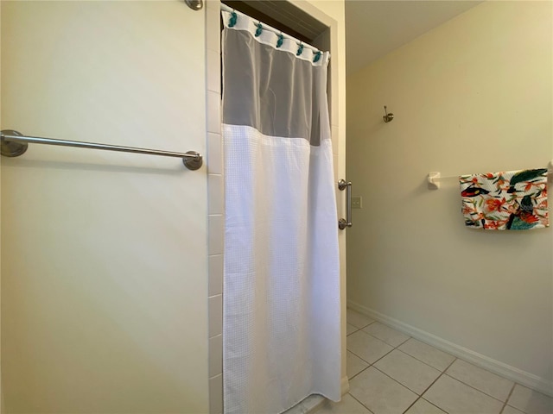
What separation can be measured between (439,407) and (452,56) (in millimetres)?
2247

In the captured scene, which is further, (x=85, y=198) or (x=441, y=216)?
(x=441, y=216)

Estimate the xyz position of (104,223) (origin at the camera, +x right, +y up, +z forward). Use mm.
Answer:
(-538, -53, 627)

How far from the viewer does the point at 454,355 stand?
146cm

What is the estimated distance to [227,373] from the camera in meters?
0.81

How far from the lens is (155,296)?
699 mm

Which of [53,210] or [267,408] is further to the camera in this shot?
[267,408]

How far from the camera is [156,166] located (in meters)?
0.70

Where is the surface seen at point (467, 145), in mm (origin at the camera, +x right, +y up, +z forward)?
(1341, 435, 1407)

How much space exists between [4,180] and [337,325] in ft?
4.36

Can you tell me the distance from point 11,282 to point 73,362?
11.5 inches

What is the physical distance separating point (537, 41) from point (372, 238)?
1.62 metres

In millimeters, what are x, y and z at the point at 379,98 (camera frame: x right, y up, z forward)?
(971, 1019, 1880)

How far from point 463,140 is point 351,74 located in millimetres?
1267

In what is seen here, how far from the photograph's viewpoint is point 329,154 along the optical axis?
1.06 m

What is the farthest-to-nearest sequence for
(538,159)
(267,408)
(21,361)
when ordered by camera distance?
1. (538,159)
2. (267,408)
3. (21,361)

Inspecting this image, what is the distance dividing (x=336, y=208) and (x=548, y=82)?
139 centimetres

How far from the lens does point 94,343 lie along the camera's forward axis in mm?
620

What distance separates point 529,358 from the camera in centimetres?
121

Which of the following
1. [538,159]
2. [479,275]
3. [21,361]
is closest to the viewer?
[21,361]

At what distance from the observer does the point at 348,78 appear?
2.14 m

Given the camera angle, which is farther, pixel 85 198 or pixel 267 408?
pixel 267 408

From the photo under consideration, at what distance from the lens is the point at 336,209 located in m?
1.08
